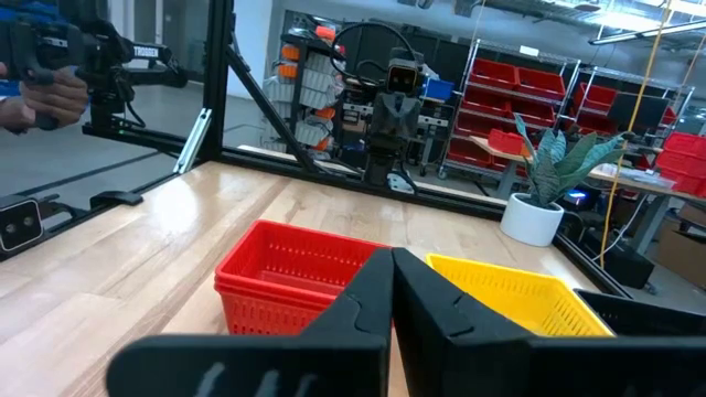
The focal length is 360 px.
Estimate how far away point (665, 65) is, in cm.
378.8
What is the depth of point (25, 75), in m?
0.401
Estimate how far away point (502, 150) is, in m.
2.304
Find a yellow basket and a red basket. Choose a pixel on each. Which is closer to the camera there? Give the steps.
Yellow basket: pixel (531, 297), depth ≈ 37.9 cm
Red basket: pixel (541, 83), depth ≈ 354.8 cm
Depths: 37.9 < 354.8
Closer: yellow basket
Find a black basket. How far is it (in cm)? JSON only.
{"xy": [635, 319], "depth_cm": 38.2}
